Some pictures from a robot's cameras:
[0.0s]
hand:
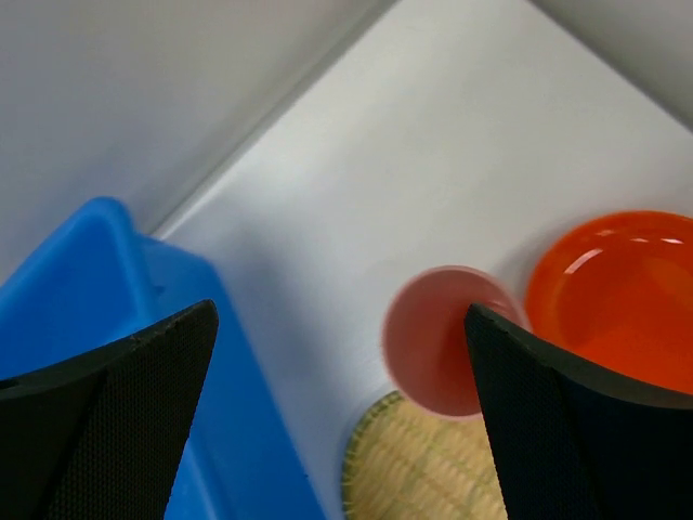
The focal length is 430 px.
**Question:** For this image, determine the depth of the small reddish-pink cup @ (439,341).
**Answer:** 12.8 inches

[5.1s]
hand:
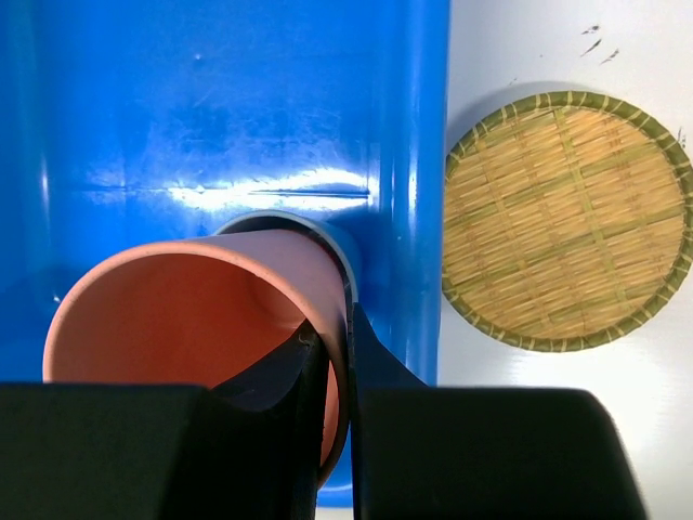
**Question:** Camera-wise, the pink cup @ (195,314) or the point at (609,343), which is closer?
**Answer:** the pink cup @ (195,314)

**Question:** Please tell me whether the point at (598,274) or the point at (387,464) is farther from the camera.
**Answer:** the point at (598,274)

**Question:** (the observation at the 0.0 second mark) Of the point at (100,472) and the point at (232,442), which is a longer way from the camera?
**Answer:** the point at (232,442)

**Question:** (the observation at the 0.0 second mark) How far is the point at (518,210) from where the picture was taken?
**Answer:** 14.2 inches

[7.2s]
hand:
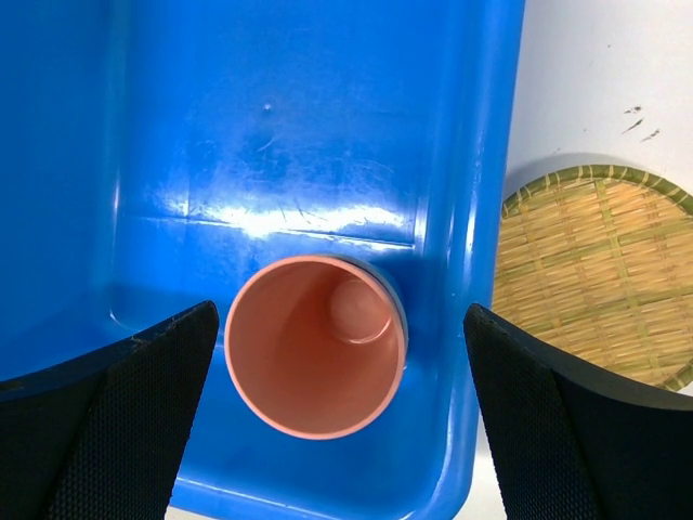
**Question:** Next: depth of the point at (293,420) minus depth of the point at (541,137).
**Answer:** -4.6 inches

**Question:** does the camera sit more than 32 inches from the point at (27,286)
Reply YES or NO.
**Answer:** NO

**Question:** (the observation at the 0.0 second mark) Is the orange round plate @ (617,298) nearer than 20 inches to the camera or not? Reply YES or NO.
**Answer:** YES

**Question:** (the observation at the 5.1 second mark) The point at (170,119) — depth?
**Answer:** 13.4 inches

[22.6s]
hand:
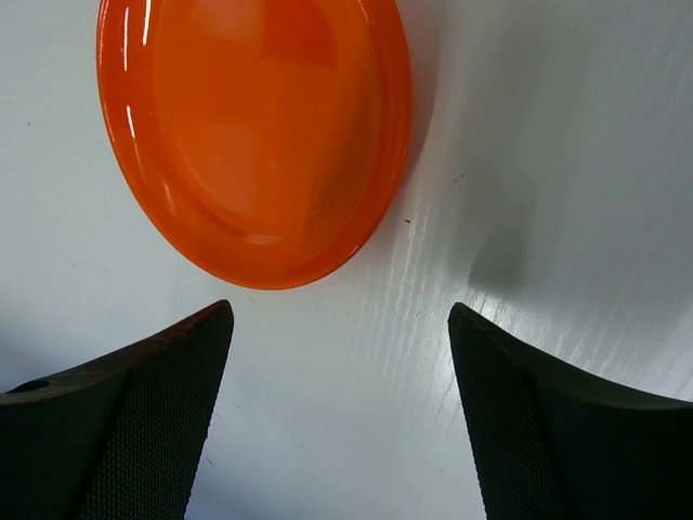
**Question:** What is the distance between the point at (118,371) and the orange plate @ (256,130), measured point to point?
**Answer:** 4.5 inches

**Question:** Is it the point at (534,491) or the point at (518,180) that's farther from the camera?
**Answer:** the point at (518,180)

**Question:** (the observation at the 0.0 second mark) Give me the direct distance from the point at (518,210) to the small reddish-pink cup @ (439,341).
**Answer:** 5.2 inches

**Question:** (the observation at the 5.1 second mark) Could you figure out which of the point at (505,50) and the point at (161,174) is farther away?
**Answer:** the point at (161,174)

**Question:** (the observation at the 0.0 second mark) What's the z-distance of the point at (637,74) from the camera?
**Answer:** 13.8 inches

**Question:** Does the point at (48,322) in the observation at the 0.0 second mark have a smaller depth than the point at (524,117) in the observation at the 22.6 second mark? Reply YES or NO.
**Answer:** NO

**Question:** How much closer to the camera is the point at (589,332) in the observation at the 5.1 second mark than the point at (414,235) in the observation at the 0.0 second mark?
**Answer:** 4.0 inches

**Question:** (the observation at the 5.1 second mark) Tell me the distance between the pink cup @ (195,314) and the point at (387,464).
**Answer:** 6.0 inches

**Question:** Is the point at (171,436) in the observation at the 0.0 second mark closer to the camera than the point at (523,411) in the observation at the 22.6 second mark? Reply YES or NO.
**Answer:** NO

